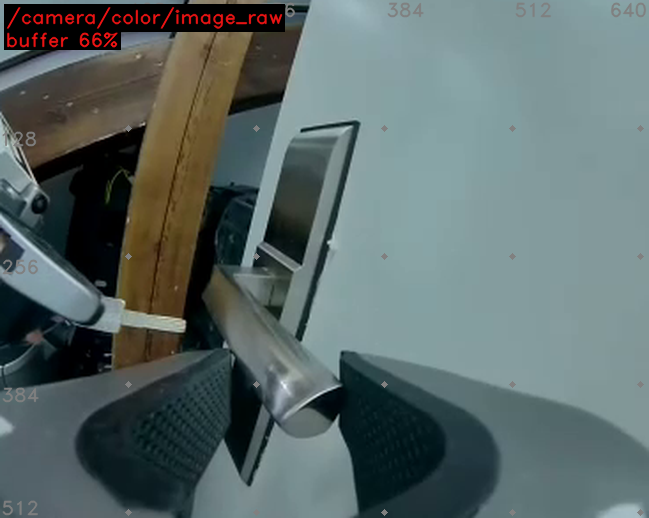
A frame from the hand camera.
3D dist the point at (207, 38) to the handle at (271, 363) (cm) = 61
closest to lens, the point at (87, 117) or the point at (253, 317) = point at (253, 317)
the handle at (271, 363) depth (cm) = 10
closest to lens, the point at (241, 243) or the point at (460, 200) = point at (460, 200)
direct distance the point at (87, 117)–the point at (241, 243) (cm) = 68
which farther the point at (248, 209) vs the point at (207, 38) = point at (248, 209)
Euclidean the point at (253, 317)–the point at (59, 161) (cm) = 74
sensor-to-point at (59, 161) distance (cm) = 44
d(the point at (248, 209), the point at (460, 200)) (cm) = 99
